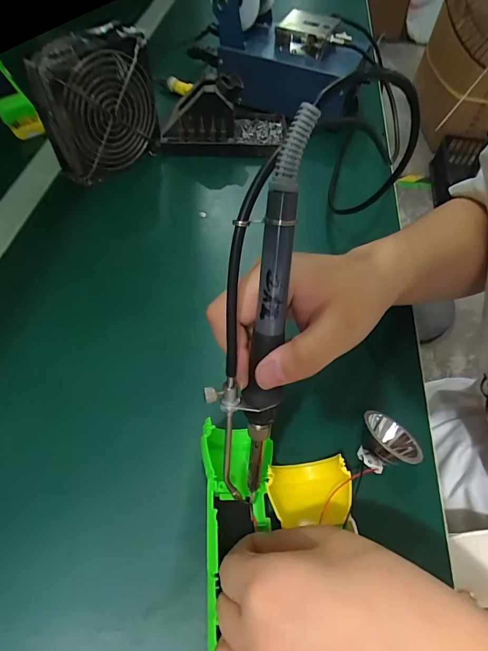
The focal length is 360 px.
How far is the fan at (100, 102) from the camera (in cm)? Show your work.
Edge pixels: (79, 32), (118, 170)
True size ≈ 15.5 cm
Size in pixels = √((118 − 79)² + (170 − 32)²) = 143 px
Distance = focal length × true size / size in pixels = 360 × 15.5 / 143 = 39.0 cm
